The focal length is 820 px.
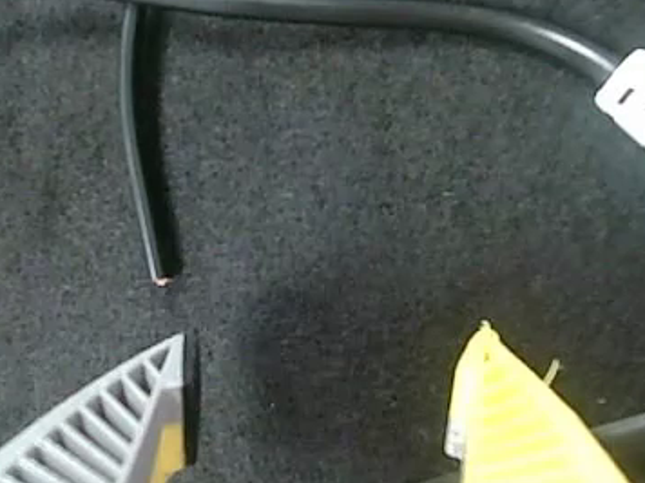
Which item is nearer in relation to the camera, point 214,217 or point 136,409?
point 136,409

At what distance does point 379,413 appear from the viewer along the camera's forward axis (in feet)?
0.43

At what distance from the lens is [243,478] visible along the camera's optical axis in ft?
0.44

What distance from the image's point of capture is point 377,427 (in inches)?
5.13

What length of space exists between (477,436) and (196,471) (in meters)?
0.05

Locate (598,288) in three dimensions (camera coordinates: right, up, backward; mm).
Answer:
(40, -7, -125)

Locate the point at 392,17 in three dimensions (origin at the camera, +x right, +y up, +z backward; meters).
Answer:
(0.011, 0.035, -0.128)

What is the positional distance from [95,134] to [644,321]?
9.1 cm

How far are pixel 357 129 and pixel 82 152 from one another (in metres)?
0.05

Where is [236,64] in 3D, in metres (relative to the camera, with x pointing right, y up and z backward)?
(-0.014, 0.029, -0.134)

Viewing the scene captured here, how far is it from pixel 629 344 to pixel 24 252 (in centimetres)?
9.8

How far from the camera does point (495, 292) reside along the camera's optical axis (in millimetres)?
127

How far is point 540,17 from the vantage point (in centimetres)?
12.6

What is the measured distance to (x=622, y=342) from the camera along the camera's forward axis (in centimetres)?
12.4

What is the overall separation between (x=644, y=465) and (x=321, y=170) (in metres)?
0.06

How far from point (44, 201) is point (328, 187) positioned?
0.05 meters

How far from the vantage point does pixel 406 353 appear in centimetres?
13.0

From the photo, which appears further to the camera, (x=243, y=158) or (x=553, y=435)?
(x=243, y=158)

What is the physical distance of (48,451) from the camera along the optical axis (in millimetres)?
96

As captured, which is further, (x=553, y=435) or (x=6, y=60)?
(x=6, y=60)

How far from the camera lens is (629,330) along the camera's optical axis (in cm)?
12.4
